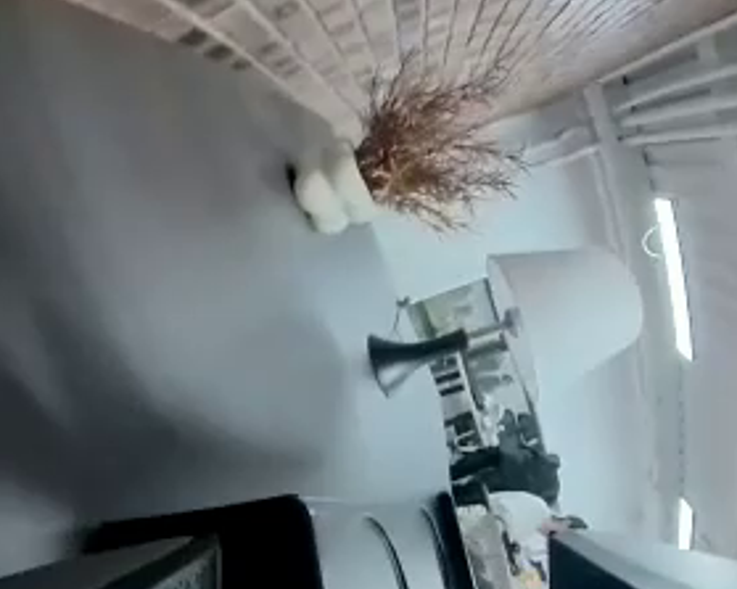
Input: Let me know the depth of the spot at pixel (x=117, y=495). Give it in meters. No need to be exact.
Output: 0.13 meters
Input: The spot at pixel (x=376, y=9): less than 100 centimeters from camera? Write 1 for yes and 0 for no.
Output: 1
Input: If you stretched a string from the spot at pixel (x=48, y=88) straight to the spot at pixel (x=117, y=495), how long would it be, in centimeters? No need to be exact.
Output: 19 centimeters
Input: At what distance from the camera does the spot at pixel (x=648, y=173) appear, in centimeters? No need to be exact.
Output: 293 centimeters
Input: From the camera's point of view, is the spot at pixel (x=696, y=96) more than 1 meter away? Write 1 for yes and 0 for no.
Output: 1
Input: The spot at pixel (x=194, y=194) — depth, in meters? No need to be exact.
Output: 0.26 meters
